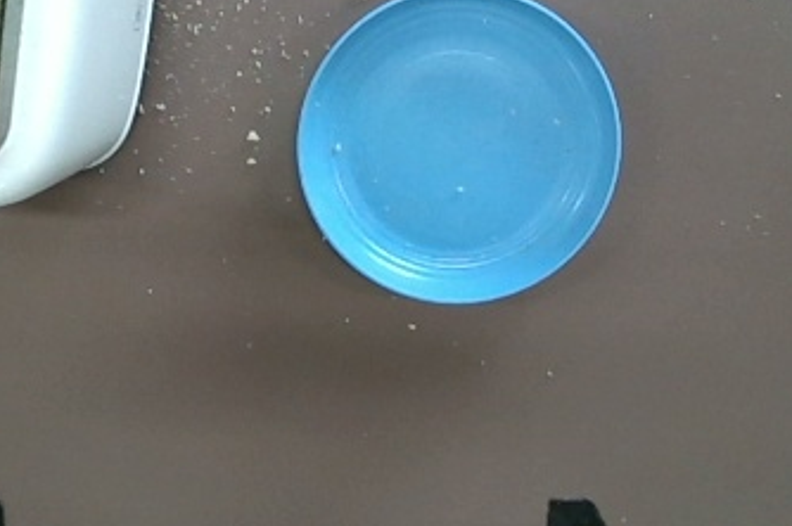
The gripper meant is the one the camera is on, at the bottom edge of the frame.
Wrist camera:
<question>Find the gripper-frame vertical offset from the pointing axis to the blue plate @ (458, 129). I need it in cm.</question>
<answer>5.3 cm up</answer>
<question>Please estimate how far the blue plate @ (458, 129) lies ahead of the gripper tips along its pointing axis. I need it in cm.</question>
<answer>42.2 cm</answer>
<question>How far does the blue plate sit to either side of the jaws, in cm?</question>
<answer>8.5 cm right</answer>
